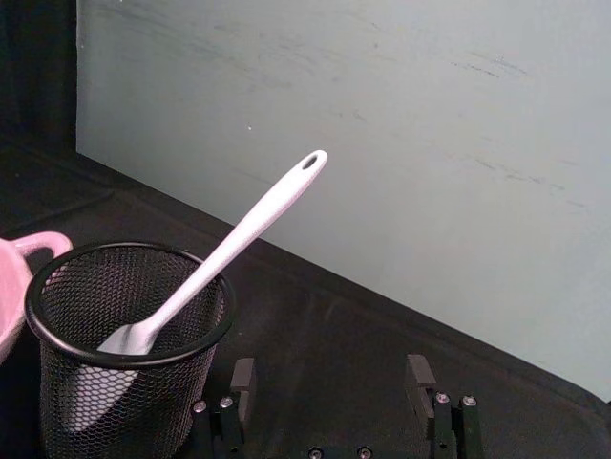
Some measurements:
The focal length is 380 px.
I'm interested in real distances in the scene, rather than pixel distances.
distance from the point at x=562, y=214 to the point at x=293, y=117 is roughly 0.49 m
Measured point to point, the point at x=572, y=226 and the point at x=535, y=417 are 0.40 m apart.
The Euclidean distance from the point at x=326, y=412 to the point at x=410, y=262 measures 0.49 m.
